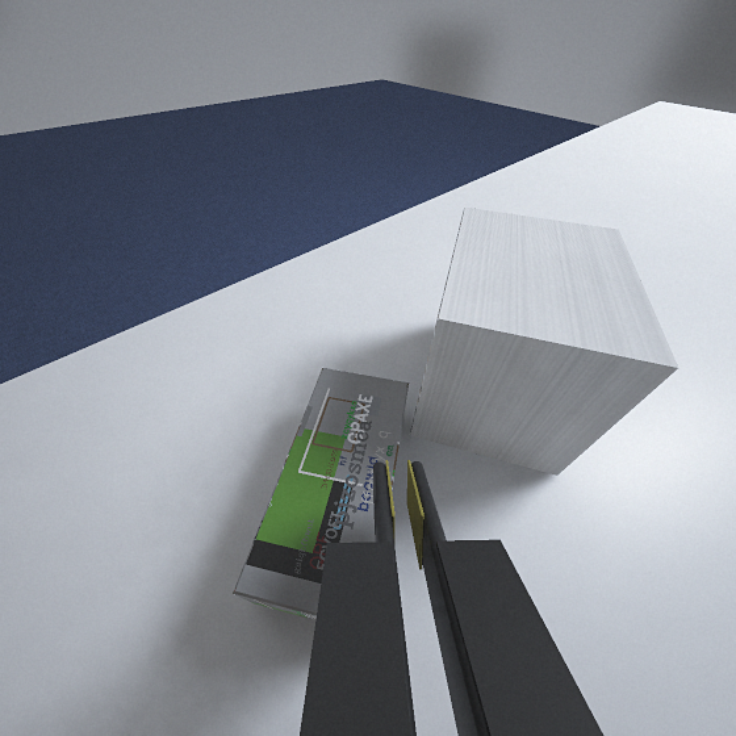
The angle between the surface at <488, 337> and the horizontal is 89°.
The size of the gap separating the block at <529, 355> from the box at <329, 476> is 0.5 cm.
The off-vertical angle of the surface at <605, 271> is 90°.
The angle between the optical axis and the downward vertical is 41°.
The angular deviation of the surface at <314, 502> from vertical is 90°.
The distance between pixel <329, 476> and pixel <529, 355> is 8.6 cm.
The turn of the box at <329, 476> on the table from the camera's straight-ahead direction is 10°.
